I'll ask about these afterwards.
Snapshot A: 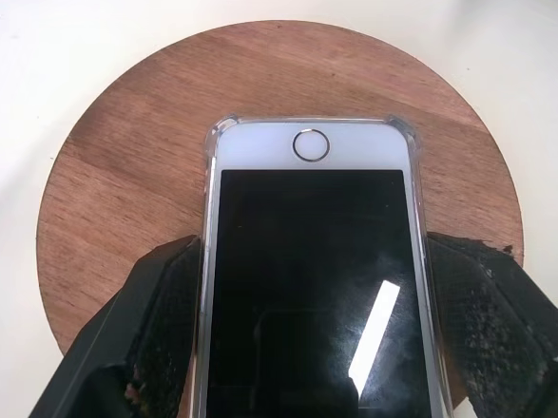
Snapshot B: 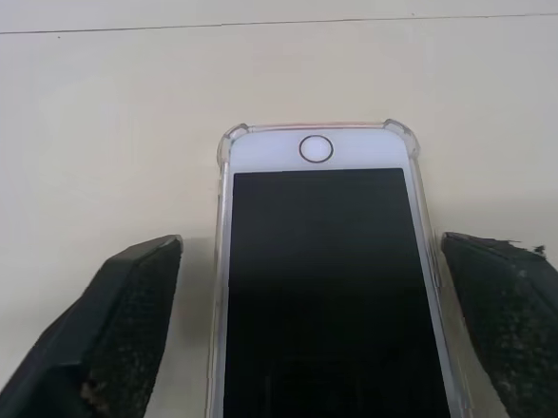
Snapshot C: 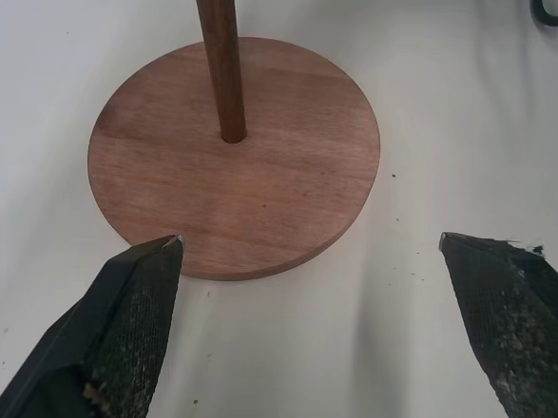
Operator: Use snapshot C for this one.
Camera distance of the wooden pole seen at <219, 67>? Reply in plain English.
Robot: The camera sees the wooden pole seen at <219, 67> at a depth of 140 millimeters.
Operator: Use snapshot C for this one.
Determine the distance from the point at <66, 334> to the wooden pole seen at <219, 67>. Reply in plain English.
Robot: The direct distance between the point at <66, 334> and the wooden pole seen at <219, 67> works out to 109 millimeters.
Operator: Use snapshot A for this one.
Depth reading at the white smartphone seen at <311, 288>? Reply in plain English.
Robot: The distance between the lens and the white smartphone seen at <311, 288> is 91 millimeters.
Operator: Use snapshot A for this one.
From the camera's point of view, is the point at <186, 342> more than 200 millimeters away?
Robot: No
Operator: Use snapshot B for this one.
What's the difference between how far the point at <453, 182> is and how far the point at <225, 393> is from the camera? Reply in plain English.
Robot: The offset in depth of the point at <453, 182> relative to the point at <225, 393> is 39 millimeters.
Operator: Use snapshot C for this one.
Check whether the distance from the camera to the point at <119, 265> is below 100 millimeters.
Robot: Yes
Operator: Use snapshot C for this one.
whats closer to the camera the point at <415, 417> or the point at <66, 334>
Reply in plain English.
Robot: Between the point at <415, 417> and the point at <66, 334>, the one closer to the camera is the point at <66, 334>.
